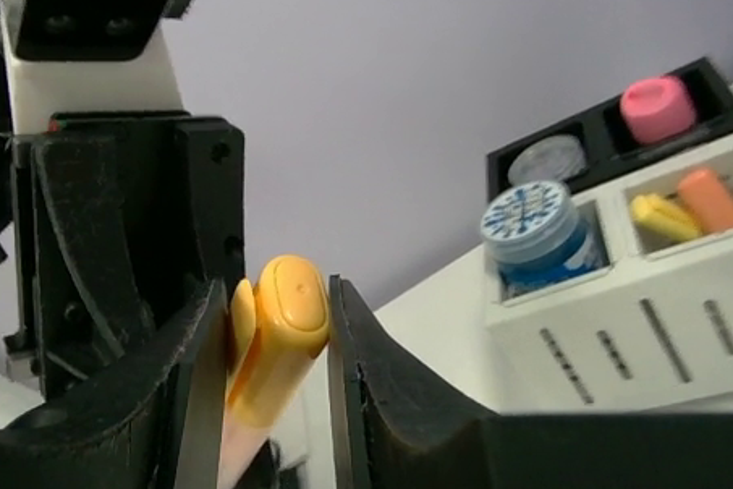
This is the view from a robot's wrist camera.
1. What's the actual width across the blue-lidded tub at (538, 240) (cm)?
Roughly 6.5 cm
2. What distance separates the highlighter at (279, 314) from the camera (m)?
Roughly 0.130 m
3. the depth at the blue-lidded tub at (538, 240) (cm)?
Roughly 39.8 cm
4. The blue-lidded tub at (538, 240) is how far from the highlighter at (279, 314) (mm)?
Roughly 308 mm
